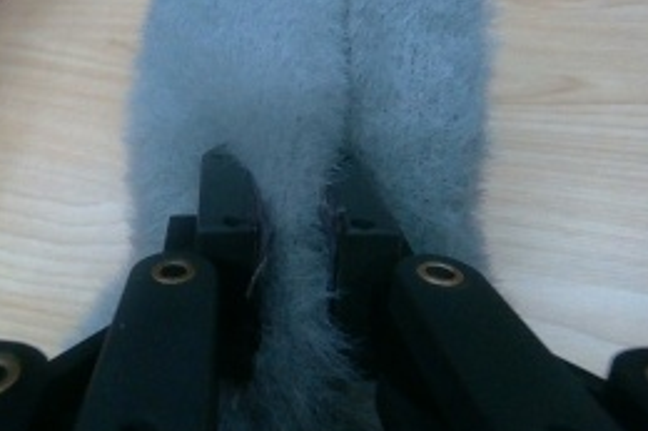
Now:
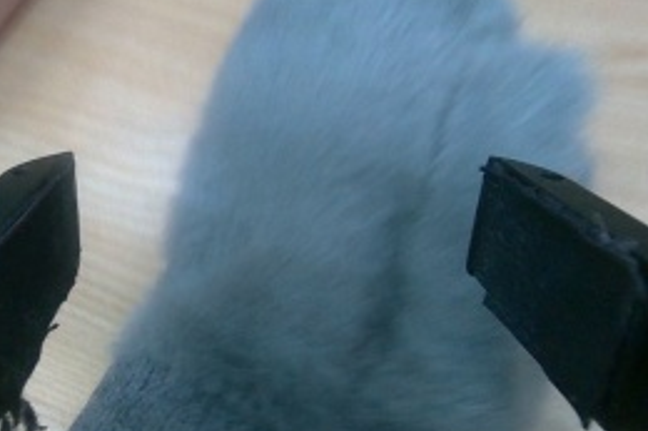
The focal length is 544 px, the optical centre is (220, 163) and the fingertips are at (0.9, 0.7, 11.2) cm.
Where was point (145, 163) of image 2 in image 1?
[80, 231]
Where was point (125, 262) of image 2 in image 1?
[72, 330]
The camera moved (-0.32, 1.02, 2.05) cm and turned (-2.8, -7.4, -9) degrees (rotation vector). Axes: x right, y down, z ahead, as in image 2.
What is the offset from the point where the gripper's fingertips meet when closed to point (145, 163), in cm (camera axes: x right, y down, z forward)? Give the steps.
Match in image 1: (80, 231)
Lens distortion: small
Without the rotation = (80, 231) rotated by (2.8, 7.4, 9) degrees = (147, 186)
Disparity in y = 186 - 163 = 23 px
Pixels from centre = 186 - 163 = 23 px
Depth = (focal length * move down - pixels from centre * move ahead) / disparity = (544 * 1.02 - 23 * 2.05) / 23 = (554.88 - 47.15) / 23 = 507.73 / 23 = 22.1 cm
Right of the camera = (x - centre x) * depth / focal length = (145 - 220) * 22.1 / 544 = -3.0 cm
Down from the camera = (y - centre y) * depth / focal length = (163 - 163) * 22.1 / 544 = 0.0 cm
From the fingertips = (right, down, depth) - fingertips = (-3.0, 0.0, 22.1) - (0.9, 0.7, 11.2) = (-3.9, -0.7, 10.9) cm
Between the fingers? no
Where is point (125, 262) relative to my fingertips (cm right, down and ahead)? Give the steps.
Match in image 1: (72, 330)
Lens distortion: small
Without the rotation = (72, 330) rotated by (2.8, 7.4, 9) degrees = (125, 278)
Disparity in y = 278 - 262 = 16 px
Pixels from centre = 278 - 163 = 115 px
Depth = (focal length * move down - pixels from centre * move ahead) / disparity = (544 * 1.02 - 115 * 2.05) / 16 = (554.88 - 235.75) / 16 = 319.13 / 16 = 19.9 cm
Right of the camera = (x - centre x) * depth / focal length = (125 - 220) * 19.9 / 544 = -3.5 cm
Down from the camera = (y - centre y) * depth / focal length = (262 - 163) * 19.9 / 544 = 3.6 cm
From the fingertips = (right, down, depth) - fingertips = (-3.5, 3.6, 19.9) - (0.9, 0.7, 11.2) = (-4.4, 2.9, 8.7) cm
Between the fingers? no
